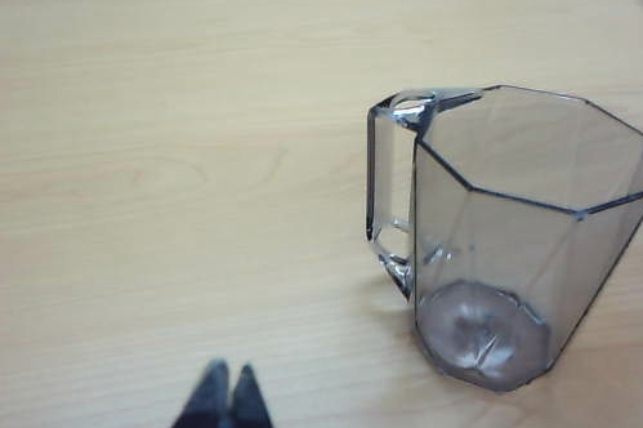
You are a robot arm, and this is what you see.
1. Which way must you shift to be aligned with the mug located at (494, 233): left or right?
Right
2. How far does the arm still need to advance before the fingertips are even with the mug located at (494, 233)?
Approx. 9.0 centimetres
